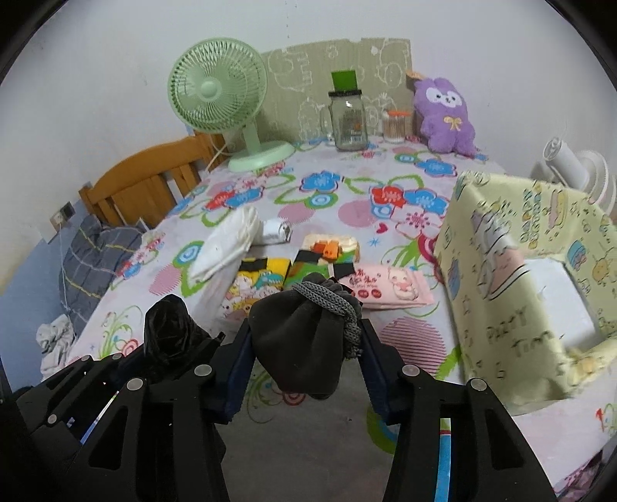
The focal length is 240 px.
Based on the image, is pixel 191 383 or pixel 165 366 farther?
pixel 165 366

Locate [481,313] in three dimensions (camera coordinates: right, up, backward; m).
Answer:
(0.103, -0.029, -0.110)

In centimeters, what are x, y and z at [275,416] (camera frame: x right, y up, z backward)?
(-2.2, -10.6, -14.1)

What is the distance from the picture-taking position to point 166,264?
299 mm

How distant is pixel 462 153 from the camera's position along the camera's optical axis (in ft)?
1.305

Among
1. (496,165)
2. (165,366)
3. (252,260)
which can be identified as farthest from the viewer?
(496,165)

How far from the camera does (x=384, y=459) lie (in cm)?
10.6

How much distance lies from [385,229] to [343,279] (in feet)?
0.381

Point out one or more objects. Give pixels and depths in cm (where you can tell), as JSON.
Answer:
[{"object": "pink wipes pack", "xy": [390, 290], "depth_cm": 17.5}, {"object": "dark grey drawstring pouch", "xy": [299, 340], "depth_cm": 9.8}, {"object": "yellow-green patterned box", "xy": [513, 278]}]

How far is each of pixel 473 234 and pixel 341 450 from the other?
0.529 ft

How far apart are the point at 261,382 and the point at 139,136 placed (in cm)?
91.8

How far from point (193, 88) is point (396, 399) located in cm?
52.1

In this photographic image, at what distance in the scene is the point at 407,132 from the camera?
20.29 inches

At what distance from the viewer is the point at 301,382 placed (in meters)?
0.090

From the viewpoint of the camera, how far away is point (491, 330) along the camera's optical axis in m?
0.097

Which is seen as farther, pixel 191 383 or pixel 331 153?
pixel 331 153

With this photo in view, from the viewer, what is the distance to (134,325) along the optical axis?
0.736 feet

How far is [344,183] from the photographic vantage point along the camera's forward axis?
0.363 meters
